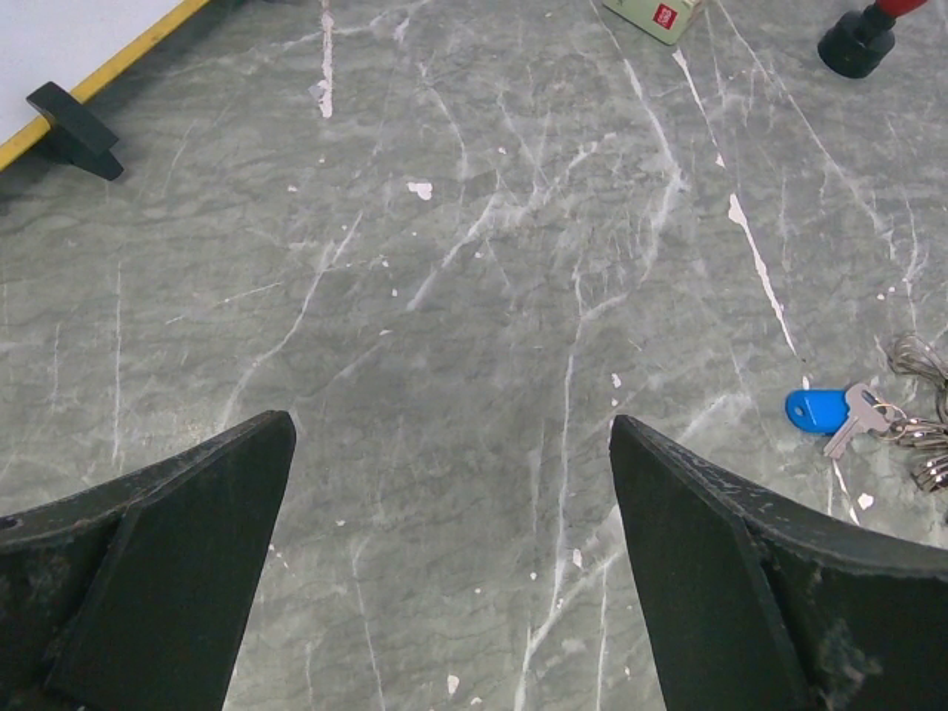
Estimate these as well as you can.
lens-to-blue key distance	0.28 m.
true width of the blue key	0.02 m.
